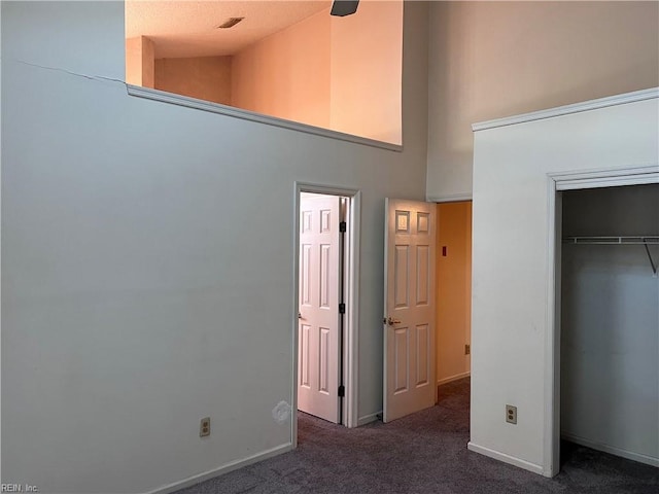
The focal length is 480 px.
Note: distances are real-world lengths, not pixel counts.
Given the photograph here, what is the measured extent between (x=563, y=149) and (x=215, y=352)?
8.64 ft

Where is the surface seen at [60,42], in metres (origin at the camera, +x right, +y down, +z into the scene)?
(-1.41, -1.07, 2.53)

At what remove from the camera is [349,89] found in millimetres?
4773

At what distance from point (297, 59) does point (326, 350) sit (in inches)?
131

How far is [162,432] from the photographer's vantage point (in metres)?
2.93

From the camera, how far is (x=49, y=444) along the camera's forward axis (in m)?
2.52

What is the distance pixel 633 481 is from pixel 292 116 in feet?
15.0

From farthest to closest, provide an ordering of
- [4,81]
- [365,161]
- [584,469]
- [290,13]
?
[290,13], [365,161], [584,469], [4,81]

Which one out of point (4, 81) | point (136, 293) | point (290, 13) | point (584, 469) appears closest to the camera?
point (4, 81)

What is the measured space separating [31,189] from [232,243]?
3.89ft

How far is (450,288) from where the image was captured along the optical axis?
217 inches

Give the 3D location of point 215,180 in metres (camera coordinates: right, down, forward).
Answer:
(-0.74, -0.43, 3.14)

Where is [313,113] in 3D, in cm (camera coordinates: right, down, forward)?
(-18, -147, 533)

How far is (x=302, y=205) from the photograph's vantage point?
4.45 meters

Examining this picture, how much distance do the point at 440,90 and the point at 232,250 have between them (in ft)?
8.66

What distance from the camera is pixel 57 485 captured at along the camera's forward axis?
8.36 feet

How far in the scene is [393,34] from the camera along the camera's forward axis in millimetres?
4398

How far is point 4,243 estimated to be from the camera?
237cm

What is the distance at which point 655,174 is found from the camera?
2.79 m

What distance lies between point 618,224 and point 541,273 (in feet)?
2.82

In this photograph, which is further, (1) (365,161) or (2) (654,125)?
(1) (365,161)

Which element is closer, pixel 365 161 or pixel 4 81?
pixel 4 81
